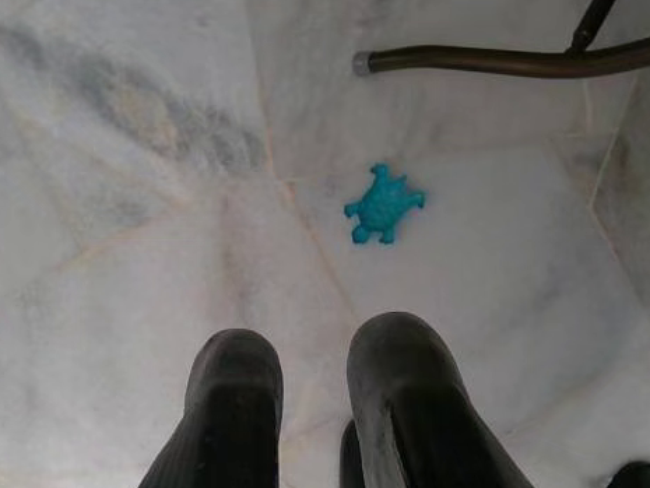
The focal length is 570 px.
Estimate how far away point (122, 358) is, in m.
0.69
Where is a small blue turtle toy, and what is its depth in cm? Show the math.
Position in the image: (383, 203)
Opposite edges: (352, 240), (406, 176)
Apparent size = sqrt((406 - 352)^2 + (240 - 176)^2) = 84 px
Physical size ≈ 9.6 cm
Depth = focal length * physical size / apparent size = 570 * 9.6 / 84 = 65.1 cm
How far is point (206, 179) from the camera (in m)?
0.68
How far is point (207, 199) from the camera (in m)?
0.68
